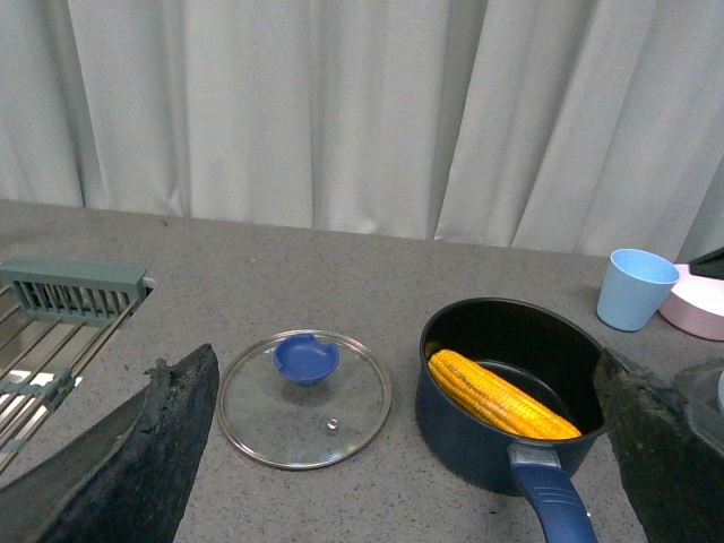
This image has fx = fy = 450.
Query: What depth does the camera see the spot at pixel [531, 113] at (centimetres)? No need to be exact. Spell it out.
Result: sixty-two centimetres
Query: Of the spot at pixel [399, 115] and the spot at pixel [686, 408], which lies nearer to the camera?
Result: the spot at pixel [686, 408]
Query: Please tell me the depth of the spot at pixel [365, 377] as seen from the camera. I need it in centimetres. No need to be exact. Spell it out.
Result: forty-seven centimetres
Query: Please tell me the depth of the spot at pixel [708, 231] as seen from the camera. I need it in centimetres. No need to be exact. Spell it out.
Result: seventy-one centimetres
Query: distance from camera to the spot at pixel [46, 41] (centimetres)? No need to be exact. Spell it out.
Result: sixty-two centimetres
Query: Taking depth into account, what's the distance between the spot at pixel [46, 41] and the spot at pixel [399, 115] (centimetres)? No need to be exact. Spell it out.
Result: fifty centimetres
